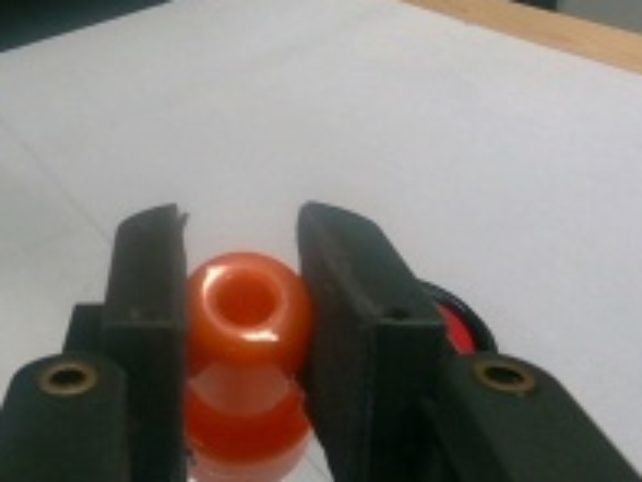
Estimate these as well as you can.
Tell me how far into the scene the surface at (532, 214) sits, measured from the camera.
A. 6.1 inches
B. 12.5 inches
B

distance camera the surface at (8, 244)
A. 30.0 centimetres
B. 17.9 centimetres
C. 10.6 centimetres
A

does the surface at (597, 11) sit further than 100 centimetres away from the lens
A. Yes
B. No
A

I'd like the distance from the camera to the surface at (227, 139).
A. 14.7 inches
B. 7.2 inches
A

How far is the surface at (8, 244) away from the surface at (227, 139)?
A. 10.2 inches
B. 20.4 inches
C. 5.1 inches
C

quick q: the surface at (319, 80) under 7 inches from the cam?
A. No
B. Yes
A

